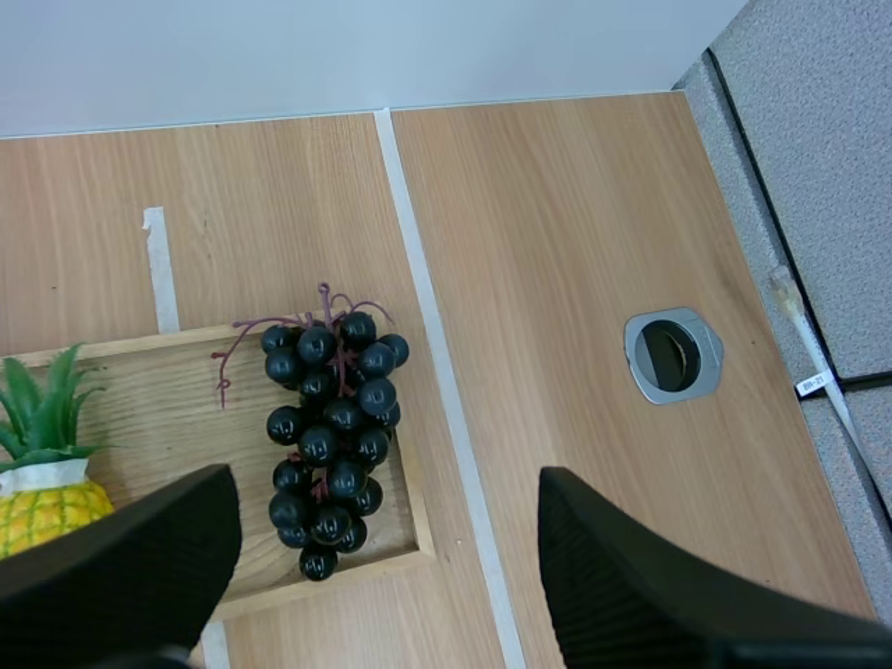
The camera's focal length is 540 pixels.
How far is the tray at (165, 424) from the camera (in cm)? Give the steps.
Real size ~ 15.9 cm
Edge pixels: (215, 326), (288, 599)
Apparent size = sqrt((288 - 215)**2 + (599 - 326)**2) = 283 px
Depth = focal length * real size / apparent size = 540 * 15.9 / 283 = 30.3 cm
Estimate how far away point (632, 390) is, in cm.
38.9
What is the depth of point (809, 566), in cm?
38.5
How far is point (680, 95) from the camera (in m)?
0.463
